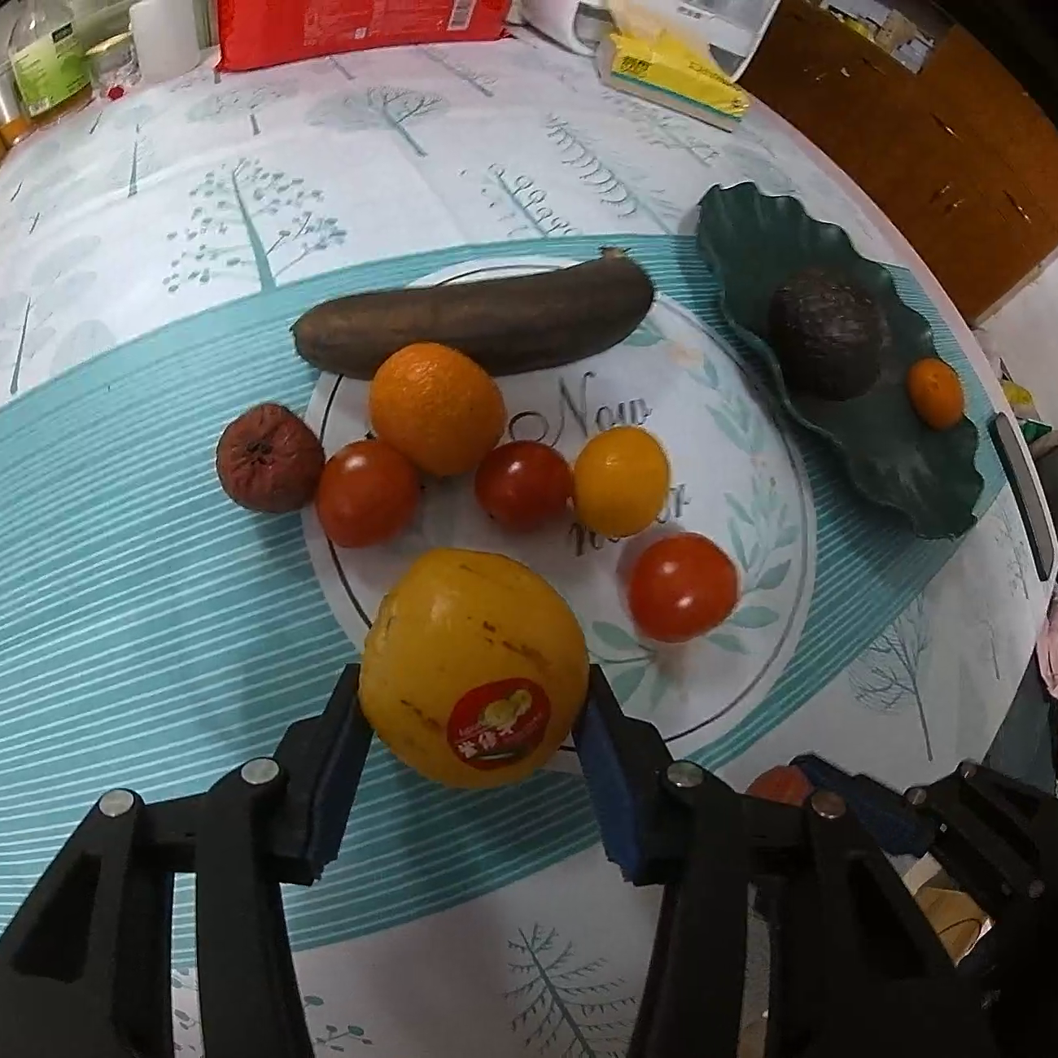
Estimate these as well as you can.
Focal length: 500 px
Q1. Which half of the frame is the worse place to drop a tool that must not touch the part of the green dish at x=754, y=240, right or left?
A. right B. left
A1. A

Q2. If the big yellow fruit at x=474, y=674 tows the avocado behind it, which way is the pair heading in the image, right or left?
A. left B. right
A2. A

Q3. Someone sees this photo directly on a screen. Which half, right or left, should they look at to find the avocado?
A. left B. right
A3. B

Q4. Someone says the big yellow fruit at x=474, y=674 is nearer to the camera than the avocado. Are they right?
A. yes B. no
A4. A

Q5. To make 'the big yellow fruit at x=474, y=674 is ___ the camera than the avocado' false, which would you put in the blank, closer to or farther from?
A. farther from B. closer to
A5. A

Q6. If the robot grabbed at the view's centre and missed the green dish at x=754, y=240, which way should the next attempt move, right or left?
A. right B. left
A6. A

